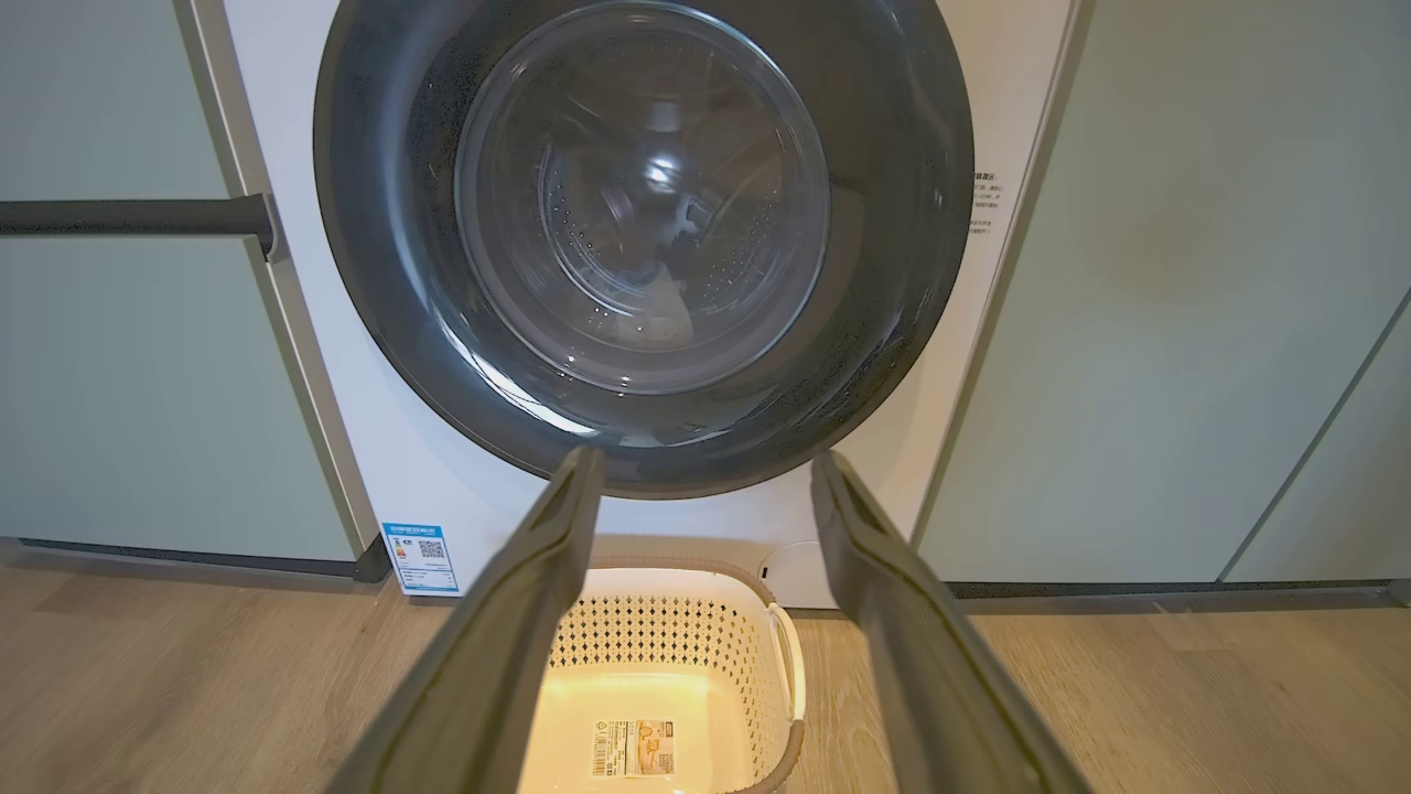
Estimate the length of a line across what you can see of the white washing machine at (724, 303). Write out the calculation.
Real span ≈ 59.0 cm
Edges: (307, 303), (987, 303)
Apparent span = 987 - 307 = 680 px
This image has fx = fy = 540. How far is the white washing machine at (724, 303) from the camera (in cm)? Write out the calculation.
Distance = focal length · real span / apparent span = 540 · 59.0 / 680 = 46.9 cm
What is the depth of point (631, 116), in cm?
40.7
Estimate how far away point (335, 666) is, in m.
0.61
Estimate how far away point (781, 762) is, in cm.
39.2
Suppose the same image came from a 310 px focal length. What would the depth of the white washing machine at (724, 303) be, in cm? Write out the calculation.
Distance = focal length · real span / apparent span = 310 · 59.0 / 680 = 26.9 cm
